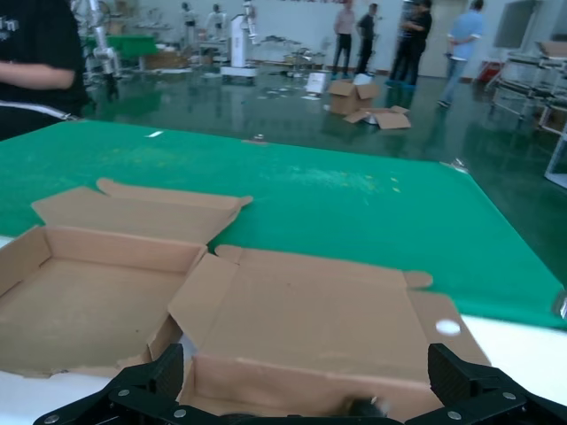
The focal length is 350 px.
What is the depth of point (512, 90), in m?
4.430
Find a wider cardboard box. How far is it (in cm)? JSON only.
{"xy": [296, 334], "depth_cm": 35.8}
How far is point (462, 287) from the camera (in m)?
0.488
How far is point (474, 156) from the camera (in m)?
3.092
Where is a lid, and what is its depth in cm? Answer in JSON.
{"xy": [133, 210], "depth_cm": 58.8}
